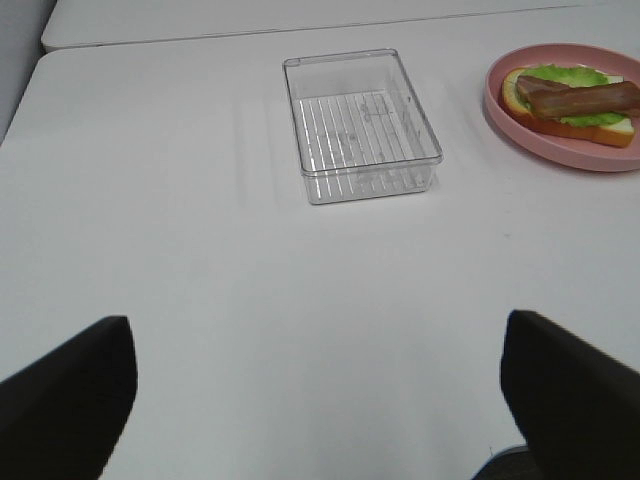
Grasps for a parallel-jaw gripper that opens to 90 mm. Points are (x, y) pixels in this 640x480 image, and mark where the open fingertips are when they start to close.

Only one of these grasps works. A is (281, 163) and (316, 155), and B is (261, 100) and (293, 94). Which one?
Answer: A

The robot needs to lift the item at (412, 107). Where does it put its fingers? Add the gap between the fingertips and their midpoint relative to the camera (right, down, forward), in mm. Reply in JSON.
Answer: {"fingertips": [[389, 115], [418, 89]], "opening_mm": 59, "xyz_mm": [96, -129, 550]}

